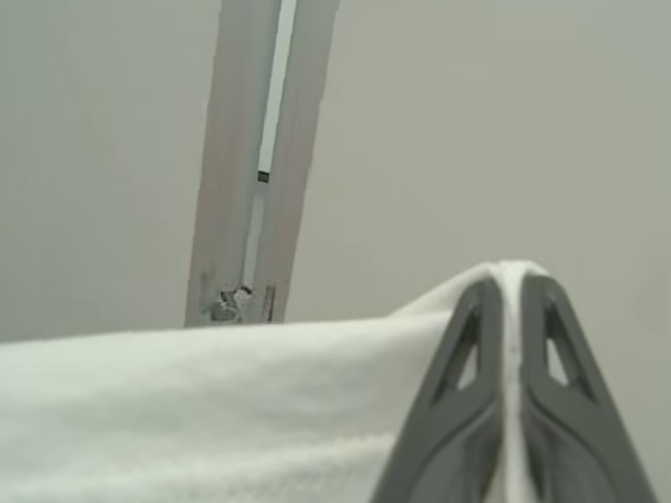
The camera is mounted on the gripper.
- camera-to-point (318,273) distance: 526 mm.
- direct distance point (529,238)–point (318,273): 158 mm.
- measured depth of point (21,187): 576 mm.
- point (297,67) distance to camera: 482 mm.
- measured depth of point (529,238): 476 mm.
- point (263,116) depth estimate: 494 mm.
- point-to-point distance point (263,116)–point (263,62): 36 mm.
